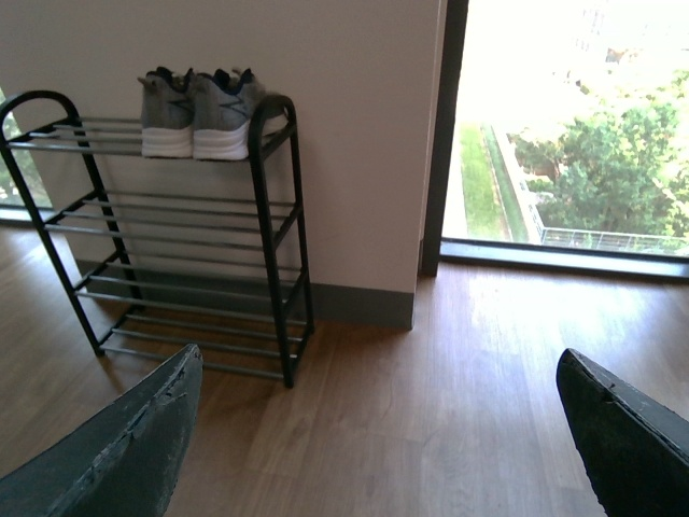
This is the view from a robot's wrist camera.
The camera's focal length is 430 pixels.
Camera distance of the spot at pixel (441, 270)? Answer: 51.0 in
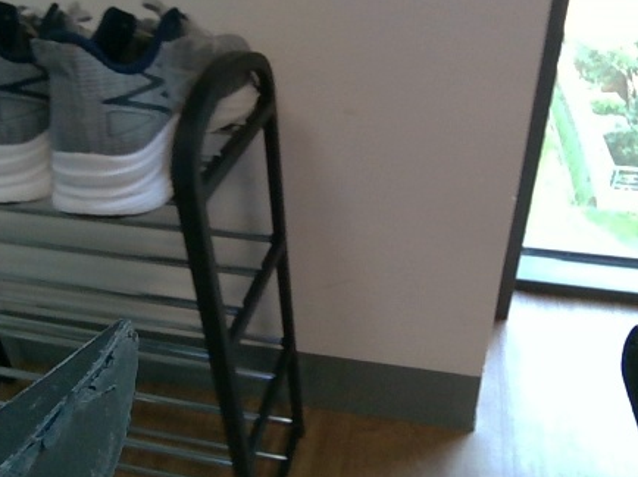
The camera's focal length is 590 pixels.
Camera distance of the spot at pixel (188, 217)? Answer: 14.9 in
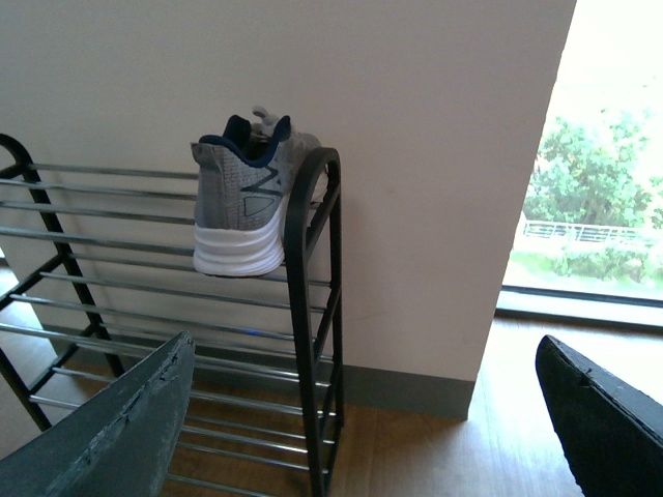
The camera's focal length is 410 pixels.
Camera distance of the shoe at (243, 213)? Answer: 13.0 in
